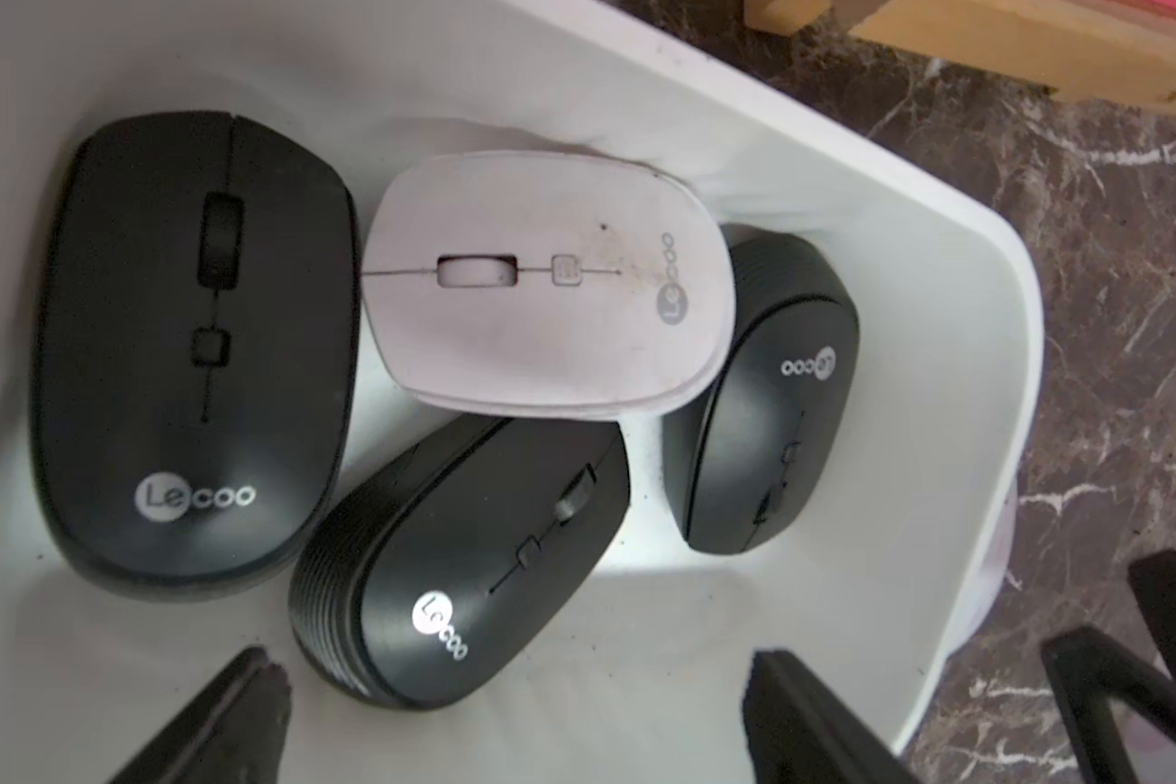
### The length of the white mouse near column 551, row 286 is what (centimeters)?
8.8

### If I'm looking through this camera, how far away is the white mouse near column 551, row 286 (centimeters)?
13.4

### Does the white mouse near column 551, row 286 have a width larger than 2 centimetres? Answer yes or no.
yes

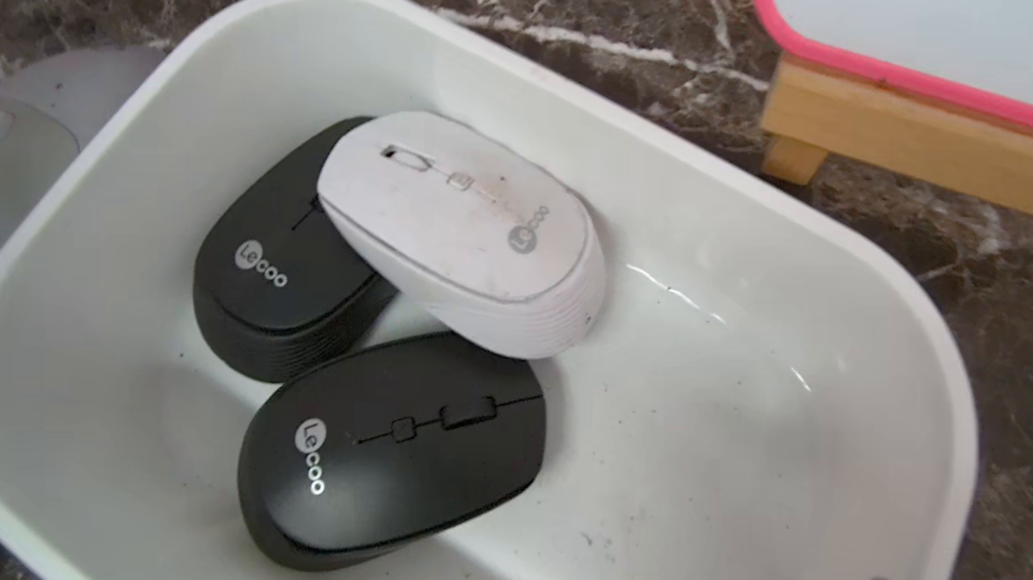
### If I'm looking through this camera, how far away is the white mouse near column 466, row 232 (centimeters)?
18.1

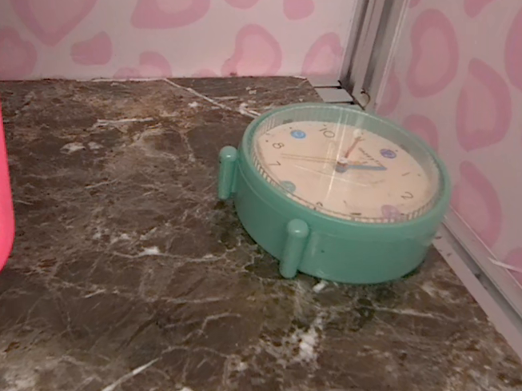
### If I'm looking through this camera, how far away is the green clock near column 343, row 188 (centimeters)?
30.2

